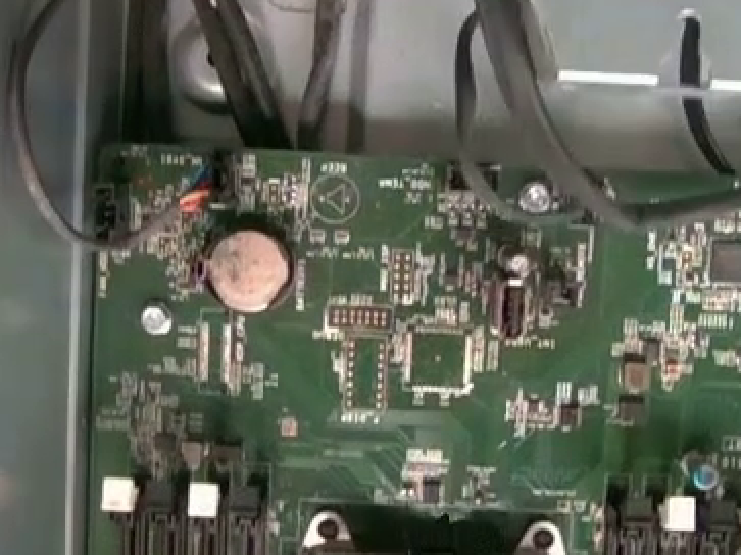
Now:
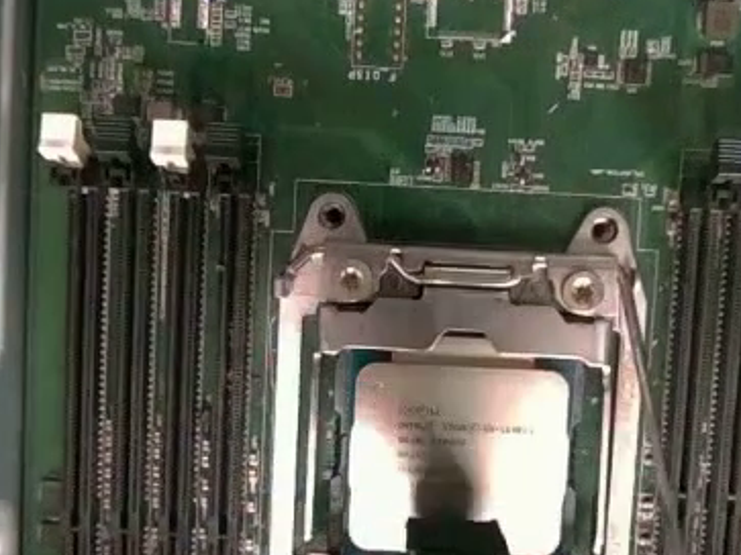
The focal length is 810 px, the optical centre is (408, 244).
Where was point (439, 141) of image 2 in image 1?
[413, 469]
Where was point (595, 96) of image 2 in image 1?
[536, 434]
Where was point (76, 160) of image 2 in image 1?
[129, 509]
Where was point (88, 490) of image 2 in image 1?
out of view
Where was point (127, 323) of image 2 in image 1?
out of view
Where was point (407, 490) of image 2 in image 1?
out of view
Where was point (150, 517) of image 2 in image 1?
out of view
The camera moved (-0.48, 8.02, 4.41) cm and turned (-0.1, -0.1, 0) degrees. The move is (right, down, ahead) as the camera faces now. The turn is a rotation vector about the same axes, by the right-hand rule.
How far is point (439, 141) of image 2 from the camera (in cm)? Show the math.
In image 1: (413, 469)
Lens distortion: small
With the camera's turn undone = (413, 469) rotated by (0.1, 0.1, 0) degrees = (414, 467)
Parallax in y = 467 - 141 = 326 px
Pixels from centre = 467 - 244 = 223 px
Depth = (focal length × move down - pixels from centre × move ahead) / parallax = (810 × 8.02 - 223 × 4.41) / 326 = (6496.2 - 983.43) / 326 = 5512.77 / 326 = 16.9 cm
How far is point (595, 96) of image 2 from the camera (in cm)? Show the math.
In image 1: (536, 434)
Lens distortion: small
With the camera's turn undone = (536, 434) rotated by (0.1, 0.1, 0) degrees = (537, 433)
Parallax in y = 433 - 96 = 337 px
Pixels from centre = 433 - 244 = 189 px
Depth = (focal length × move down - pixels from centre × move ahead) / parallax = (810 × 8.02 - 189 × 4.41) / 337 = (6496.2 - 833.49) / 337 = 5662.71 / 337 = 16.8 cm
